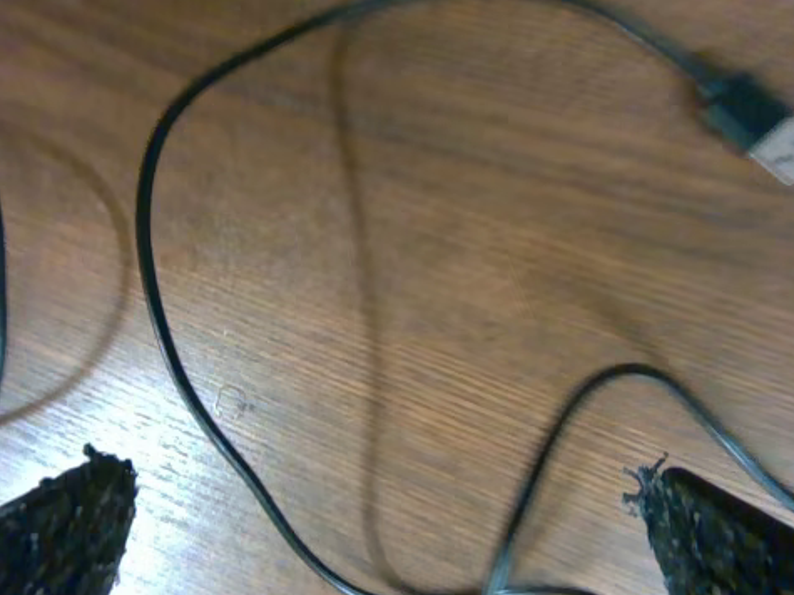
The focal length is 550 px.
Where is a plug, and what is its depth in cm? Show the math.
Position in the image: (786, 141)
Endpoints: (747, 150), (783, 103)
Size in the image = √((783 − 747)² + (150 − 103)²) = 59 px
Actual size ≈ 1.5 cm
Depth = focal length × actual size / size in the image = 550 × 1.5 / 59 = 14.0 cm
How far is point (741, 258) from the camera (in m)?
0.150
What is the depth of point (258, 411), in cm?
18.3
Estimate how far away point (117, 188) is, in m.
0.190
